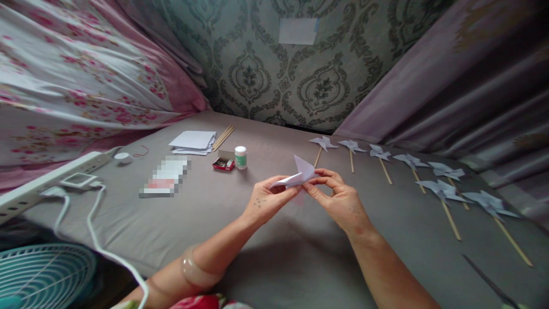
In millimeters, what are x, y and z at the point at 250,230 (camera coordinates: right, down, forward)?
(-30, 145, 207)

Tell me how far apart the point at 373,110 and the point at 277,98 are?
42.5 cm

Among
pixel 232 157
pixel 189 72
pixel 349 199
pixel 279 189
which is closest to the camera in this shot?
pixel 349 199

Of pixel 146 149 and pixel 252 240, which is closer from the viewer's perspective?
pixel 252 240

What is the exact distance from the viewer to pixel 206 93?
80.0 cm

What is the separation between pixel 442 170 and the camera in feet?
1.704

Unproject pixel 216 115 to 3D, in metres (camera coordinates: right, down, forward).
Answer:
(-0.280, -0.292, 0.712)

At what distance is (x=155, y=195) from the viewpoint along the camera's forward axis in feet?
1.022

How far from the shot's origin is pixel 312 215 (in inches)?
12.67

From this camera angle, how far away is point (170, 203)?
1.009ft

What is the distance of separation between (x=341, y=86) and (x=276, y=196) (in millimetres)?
659

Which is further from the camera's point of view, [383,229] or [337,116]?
[337,116]

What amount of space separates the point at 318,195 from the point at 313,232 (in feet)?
0.478

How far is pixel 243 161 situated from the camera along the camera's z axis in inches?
15.15

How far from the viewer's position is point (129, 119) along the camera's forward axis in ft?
1.513

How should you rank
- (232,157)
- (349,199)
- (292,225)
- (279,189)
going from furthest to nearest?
(232,157) → (292,225) → (279,189) → (349,199)

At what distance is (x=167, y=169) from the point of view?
1.184ft

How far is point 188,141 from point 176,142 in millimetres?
35

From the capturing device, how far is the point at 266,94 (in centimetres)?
69.2

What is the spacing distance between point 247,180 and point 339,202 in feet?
0.805

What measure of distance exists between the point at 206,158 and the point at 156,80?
0.403 meters

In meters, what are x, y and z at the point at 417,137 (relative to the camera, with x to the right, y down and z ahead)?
(0.622, -0.114, 0.583)

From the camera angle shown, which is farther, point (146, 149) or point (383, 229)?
point (146, 149)
